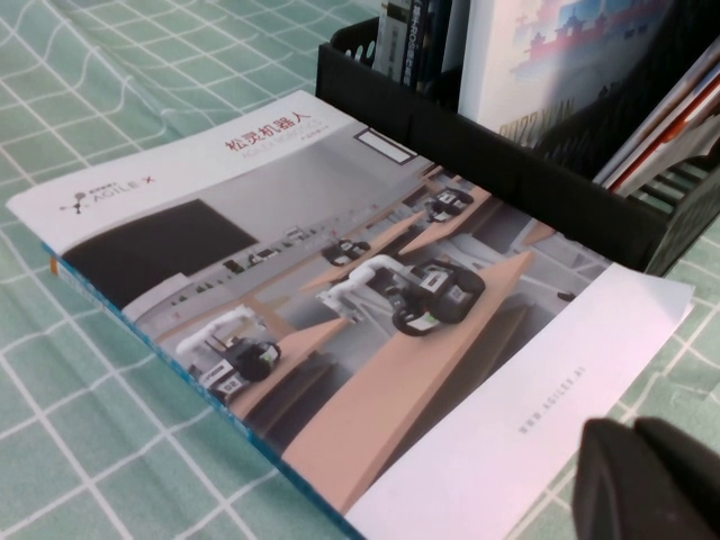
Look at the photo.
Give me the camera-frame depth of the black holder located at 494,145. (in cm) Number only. 37.1
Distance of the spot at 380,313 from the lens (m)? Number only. 0.304
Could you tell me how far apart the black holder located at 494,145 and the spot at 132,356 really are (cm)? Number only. 21.9
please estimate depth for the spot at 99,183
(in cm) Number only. 36.1
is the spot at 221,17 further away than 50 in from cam no
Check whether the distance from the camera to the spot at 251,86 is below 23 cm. no
